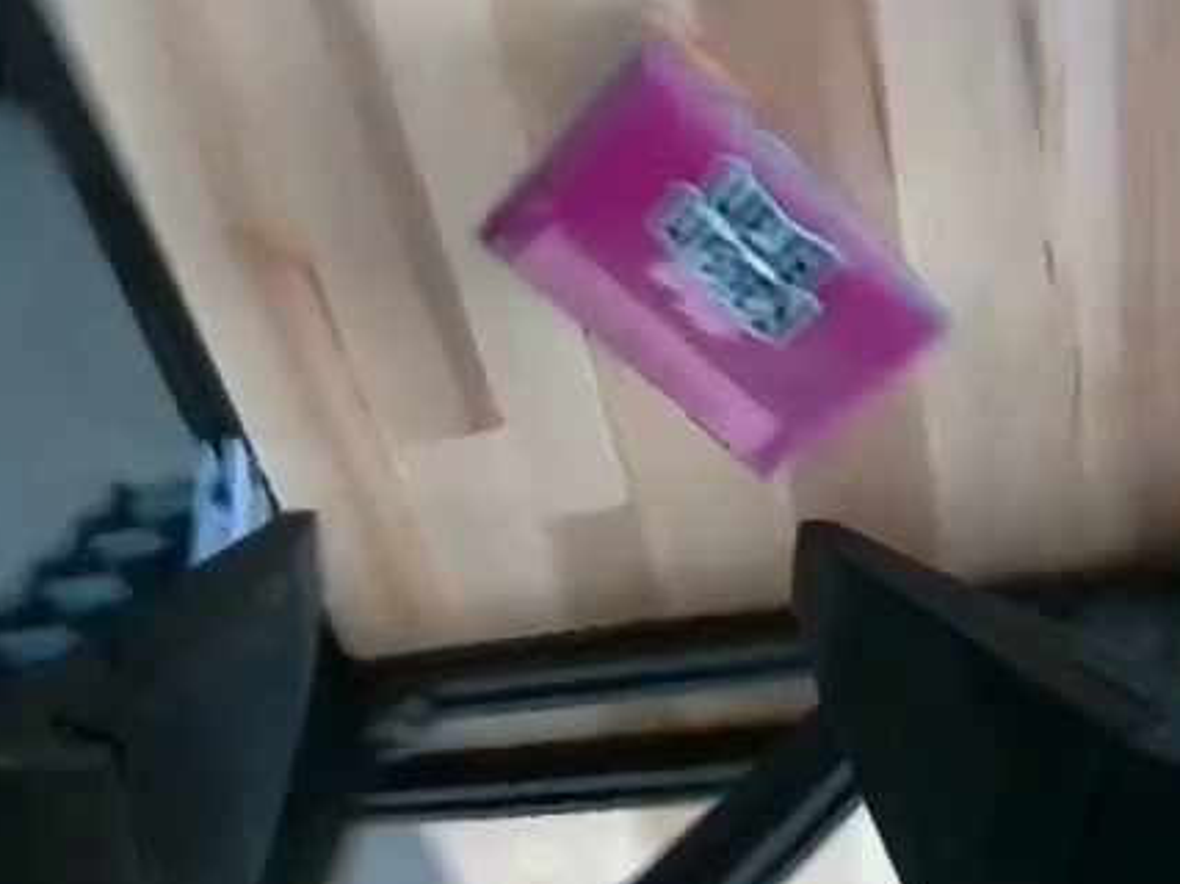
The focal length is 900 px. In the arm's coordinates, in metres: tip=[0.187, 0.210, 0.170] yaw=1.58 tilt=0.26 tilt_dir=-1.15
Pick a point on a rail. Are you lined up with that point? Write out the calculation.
Rail: at (493, 669)
Spot straight below the gripper: (615, 371)
Offset right in the image ~ -0.045 m
Offset up in the image ~ -0.177 m
Image right, in the arm's axes = (cos(yaw), sin(yaw)) = (cos(1.58), sin(1.58)) = (-0.009, 1.000)
Image up, in the arm's axes = (-sin(yaw), cos(yaw)) = (-1.000, -0.009)
Move = offset right * image right + offset up * image up = -0.045 * (-0.009, 1.000) + (-0.177) * (-1.000, -0.009) = (0.177, -0.043) m
New position = tip + move = (0.187, 0.210) + (0.177, -0.043) = (0.364, 0.167) m
Distance to move = sqrt(0.177**2 + (-0.043)**2) = 0.182 m
Lined up (within 0.02 m)? 0.182 >= 0.02, so no
